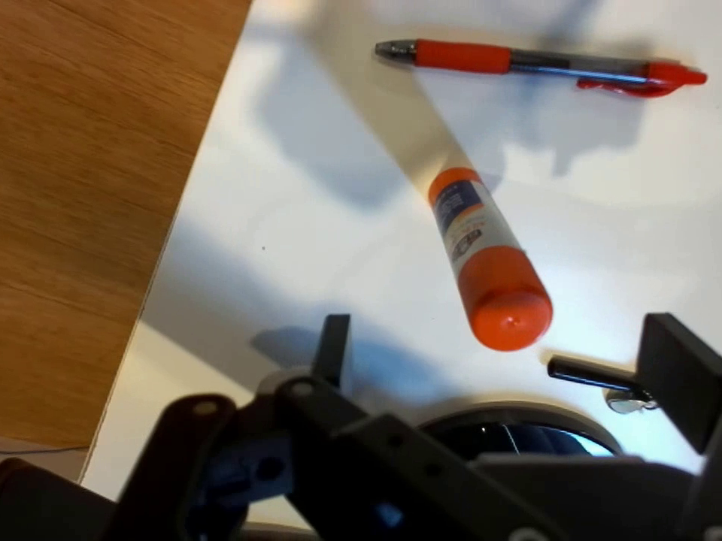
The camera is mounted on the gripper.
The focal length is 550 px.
Report the depth difference of pixel (598, 327) with respect to pixel (706, 519). Give it in m. No need to be exact.
0.24

Tell me the distance from the viewpoint to pixel (565, 297). Give it in m. No need to be exact.
0.30

How much greater is the camera distance to pixel (241, 74) than to pixel (1, 508)? Give it in m. No need to be exact.
0.06

0.8 m — is pixel (684, 459) closer than that to the camera?
Yes

Pixel (453, 320) is how far from the camera? Give it in m. No need to be exact.
0.31

